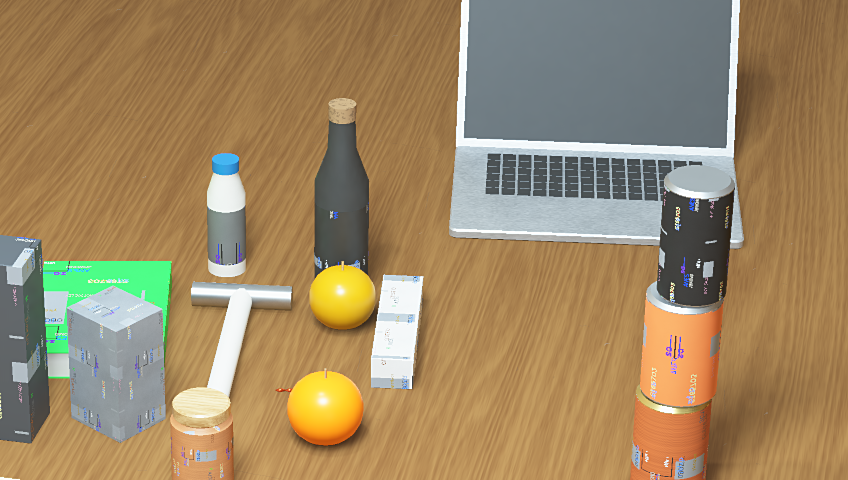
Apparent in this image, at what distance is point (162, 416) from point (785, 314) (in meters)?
0.71

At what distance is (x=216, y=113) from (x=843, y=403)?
988 mm

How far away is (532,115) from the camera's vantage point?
330.9 cm

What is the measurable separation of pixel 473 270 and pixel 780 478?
1.716 feet

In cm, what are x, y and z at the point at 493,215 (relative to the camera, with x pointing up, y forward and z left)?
(2.9, 314.5, -8.2)

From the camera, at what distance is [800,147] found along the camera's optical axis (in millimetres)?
3356

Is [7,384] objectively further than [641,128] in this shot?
No

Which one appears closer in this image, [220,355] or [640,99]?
[220,355]

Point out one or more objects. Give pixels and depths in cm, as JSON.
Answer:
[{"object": "bottle", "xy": [226, 218], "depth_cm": 298.6}, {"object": "hammer", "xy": [236, 320], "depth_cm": 288.1}]

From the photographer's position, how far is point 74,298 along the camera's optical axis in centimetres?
290.5

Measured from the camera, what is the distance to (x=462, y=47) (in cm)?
331.3

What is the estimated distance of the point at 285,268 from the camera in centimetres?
304.2

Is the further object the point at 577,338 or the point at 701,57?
the point at 701,57

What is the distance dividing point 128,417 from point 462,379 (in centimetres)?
36.4

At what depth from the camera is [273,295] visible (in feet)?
9.64

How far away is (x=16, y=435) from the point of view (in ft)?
8.85

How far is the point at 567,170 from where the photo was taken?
10.676ft

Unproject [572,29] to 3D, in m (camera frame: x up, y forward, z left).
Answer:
(0.260, 3.309, -0.184)
